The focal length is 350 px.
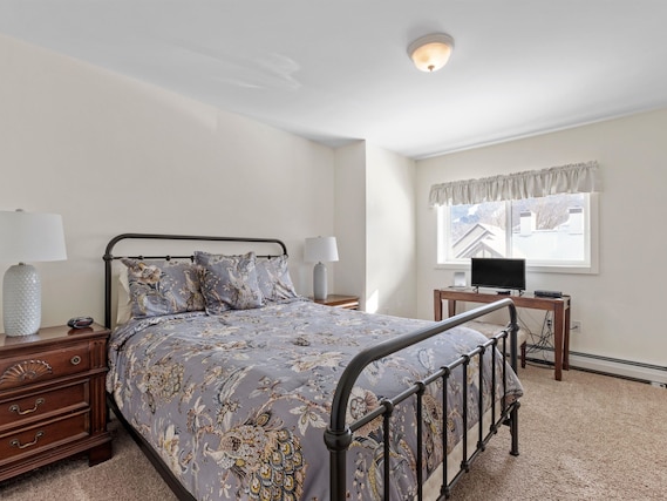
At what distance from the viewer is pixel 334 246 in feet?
11.8

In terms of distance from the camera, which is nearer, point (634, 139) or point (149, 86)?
point (149, 86)

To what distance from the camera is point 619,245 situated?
3.25 meters

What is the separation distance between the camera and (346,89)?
2711 millimetres

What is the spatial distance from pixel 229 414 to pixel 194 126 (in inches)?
99.0

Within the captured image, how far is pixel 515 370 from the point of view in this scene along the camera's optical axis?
2.07 m

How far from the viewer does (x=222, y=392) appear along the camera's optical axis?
122 cm

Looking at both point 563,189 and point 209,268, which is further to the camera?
point 563,189

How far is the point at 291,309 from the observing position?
262 centimetres

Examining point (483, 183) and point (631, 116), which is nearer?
point (631, 116)

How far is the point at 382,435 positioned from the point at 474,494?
968 millimetres

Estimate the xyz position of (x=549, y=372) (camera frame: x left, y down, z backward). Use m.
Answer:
(-2.05, 1.16, -3.34)

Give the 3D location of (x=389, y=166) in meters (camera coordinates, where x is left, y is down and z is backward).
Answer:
(-0.68, -1.02, -4.24)

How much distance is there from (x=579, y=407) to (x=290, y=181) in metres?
3.14

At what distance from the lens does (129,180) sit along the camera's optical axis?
2.57m

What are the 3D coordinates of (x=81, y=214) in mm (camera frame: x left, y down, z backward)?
(1692, -244, -2348)

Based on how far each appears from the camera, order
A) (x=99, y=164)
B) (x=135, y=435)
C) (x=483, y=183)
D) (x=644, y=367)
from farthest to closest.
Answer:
1. (x=483, y=183)
2. (x=644, y=367)
3. (x=99, y=164)
4. (x=135, y=435)

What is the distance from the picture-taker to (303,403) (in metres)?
1.05

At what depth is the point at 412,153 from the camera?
438cm

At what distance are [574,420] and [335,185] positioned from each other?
306 cm

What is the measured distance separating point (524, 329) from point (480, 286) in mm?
606

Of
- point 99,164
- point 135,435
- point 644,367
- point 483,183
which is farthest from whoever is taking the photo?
point 483,183

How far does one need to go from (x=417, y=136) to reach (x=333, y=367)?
3.13 metres
